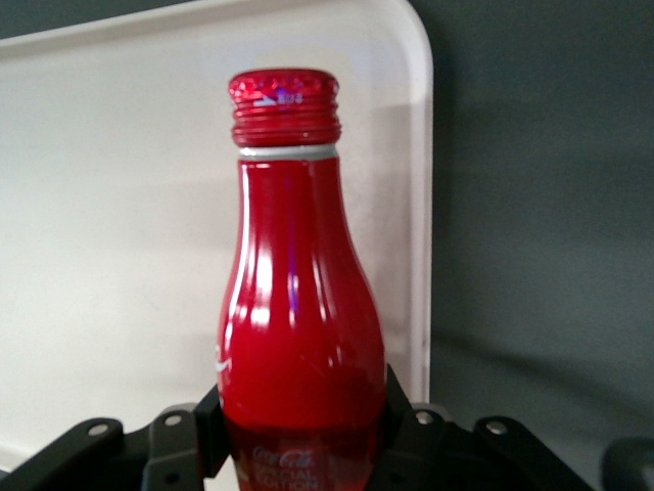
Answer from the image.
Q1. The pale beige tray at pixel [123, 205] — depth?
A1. Approximately 21.1 cm.

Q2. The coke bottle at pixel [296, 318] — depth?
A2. Approximately 11.1 cm.

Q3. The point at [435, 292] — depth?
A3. Approximately 16.5 cm.

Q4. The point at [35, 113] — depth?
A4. Approximately 21.5 cm.

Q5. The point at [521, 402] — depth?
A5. Approximately 16.4 cm.

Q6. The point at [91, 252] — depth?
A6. Approximately 22.5 cm.

